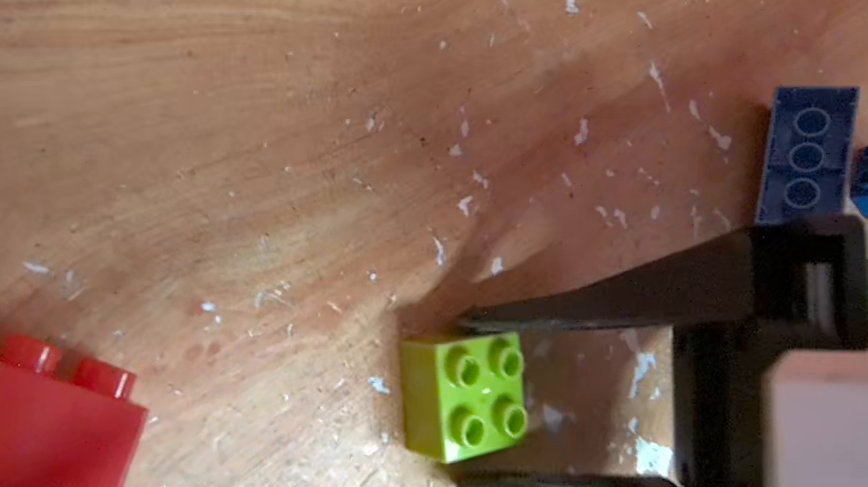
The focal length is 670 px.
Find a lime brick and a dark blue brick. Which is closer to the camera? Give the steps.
Lime brick: pixel (468, 417), depth ≈ 19.2 cm
Dark blue brick: pixel (814, 113), depth ≈ 29.5 cm
Comparison: 19.2 < 29.5
Closer to the camera: lime brick
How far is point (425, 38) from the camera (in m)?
0.21
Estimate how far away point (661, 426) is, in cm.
26.8
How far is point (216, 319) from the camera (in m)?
0.18
